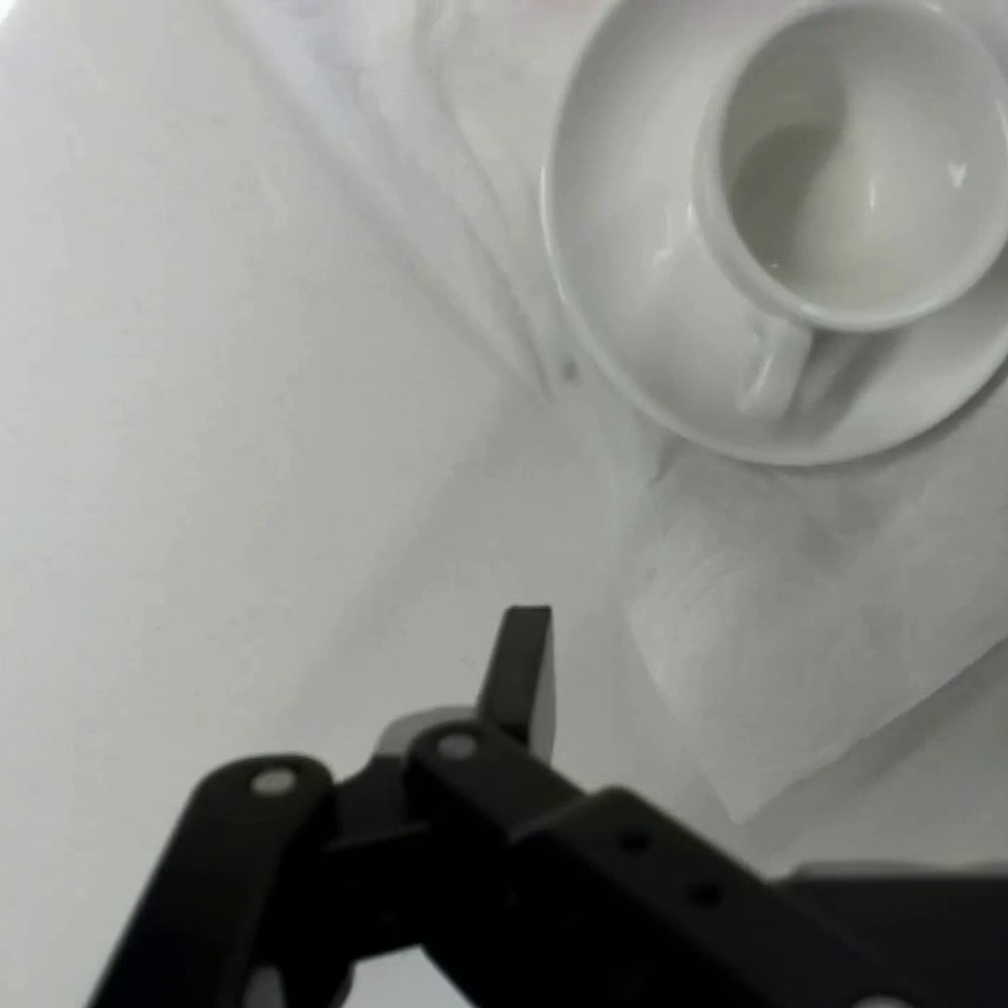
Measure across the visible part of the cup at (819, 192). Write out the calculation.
Actual span ≈ 8.1 cm
Edges: (670, 293), (1000, 71)
Apparent span = √((1000 - 670)² + (293 - 71)²) = 398 px
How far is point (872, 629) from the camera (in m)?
0.253
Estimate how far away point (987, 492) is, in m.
0.255
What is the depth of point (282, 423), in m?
0.238
